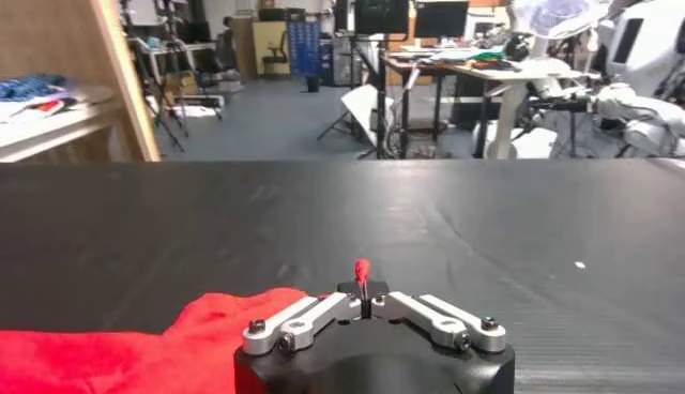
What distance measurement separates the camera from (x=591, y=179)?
1.409 feet

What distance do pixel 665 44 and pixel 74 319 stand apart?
1.80 metres

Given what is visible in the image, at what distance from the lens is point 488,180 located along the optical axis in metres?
0.43

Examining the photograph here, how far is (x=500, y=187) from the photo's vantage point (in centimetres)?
41.5

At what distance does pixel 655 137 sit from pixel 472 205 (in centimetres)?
146.2

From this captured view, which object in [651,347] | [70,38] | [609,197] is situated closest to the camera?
[651,347]

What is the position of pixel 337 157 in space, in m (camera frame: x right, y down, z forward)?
(-0.057, -0.363, 2.833)

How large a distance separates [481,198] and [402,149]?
5.860 ft

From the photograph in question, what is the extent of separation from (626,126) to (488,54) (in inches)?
25.15

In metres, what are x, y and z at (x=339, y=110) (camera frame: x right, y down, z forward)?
(-0.060, -1.131, 4.319)

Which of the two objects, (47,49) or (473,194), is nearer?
(473,194)

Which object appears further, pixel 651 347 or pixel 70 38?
pixel 70 38

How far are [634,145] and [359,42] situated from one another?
248.4cm

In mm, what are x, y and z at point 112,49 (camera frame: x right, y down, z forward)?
(-561, -371, 843)

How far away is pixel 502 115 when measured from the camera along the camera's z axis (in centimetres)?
145.2

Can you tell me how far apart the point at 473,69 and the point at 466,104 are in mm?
2270

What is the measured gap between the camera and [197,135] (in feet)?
11.37

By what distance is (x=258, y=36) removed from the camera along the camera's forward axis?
6.69 m

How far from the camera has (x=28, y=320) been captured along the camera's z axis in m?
0.24

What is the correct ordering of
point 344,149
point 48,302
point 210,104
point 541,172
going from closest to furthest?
point 48,302
point 541,172
point 344,149
point 210,104

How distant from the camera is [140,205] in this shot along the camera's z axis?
0.40 metres

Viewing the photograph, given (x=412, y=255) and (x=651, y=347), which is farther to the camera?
(x=412, y=255)

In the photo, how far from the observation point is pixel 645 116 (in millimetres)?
1171
